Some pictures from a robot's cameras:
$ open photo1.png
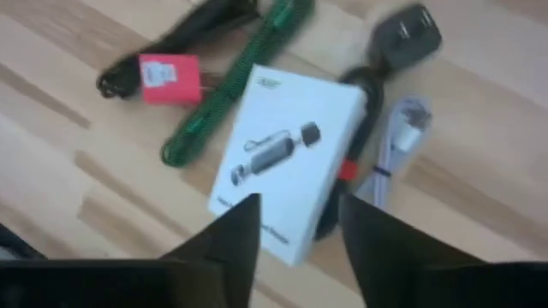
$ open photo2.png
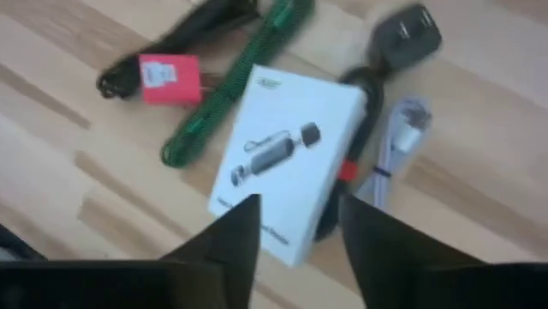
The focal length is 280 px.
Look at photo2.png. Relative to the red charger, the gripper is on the right.
